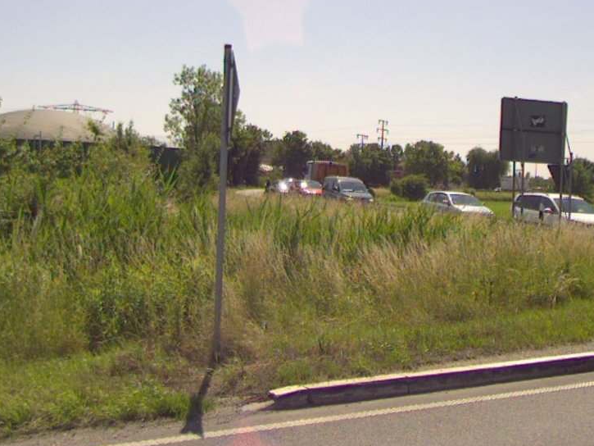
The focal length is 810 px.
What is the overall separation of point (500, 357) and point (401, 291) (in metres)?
2.58

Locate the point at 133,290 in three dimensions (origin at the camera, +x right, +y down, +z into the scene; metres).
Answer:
(-1.76, 0.70, 8.71)

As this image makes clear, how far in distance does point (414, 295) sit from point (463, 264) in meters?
1.97

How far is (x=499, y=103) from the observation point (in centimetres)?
2132

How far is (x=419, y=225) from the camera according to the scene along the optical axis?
45.7 feet

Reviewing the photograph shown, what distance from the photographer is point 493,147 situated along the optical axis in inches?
841

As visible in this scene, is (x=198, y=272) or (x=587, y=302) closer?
(x=198, y=272)

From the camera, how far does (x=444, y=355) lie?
7.54 meters

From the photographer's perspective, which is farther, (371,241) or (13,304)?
(371,241)

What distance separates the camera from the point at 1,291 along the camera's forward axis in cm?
784

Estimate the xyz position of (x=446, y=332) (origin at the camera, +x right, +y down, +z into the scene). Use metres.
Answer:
(1.50, 1.05, 8.08)

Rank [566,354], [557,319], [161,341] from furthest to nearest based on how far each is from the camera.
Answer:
1. [557,319]
2. [566,354]
3. [161,341]

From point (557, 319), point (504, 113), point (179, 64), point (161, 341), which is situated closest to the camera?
point (161, 341)

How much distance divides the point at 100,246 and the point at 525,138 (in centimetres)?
1473

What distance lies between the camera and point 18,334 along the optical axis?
24.7 ft

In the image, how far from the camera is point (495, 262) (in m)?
11.6

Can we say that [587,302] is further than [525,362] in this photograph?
Yes

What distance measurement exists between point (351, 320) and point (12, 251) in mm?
3787

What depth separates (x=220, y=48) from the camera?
6.94 meters

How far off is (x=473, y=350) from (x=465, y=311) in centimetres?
257

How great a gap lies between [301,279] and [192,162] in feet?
162

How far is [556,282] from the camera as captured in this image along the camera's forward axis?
1175 cm

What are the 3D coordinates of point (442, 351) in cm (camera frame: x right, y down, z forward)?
(139, 117, 769)
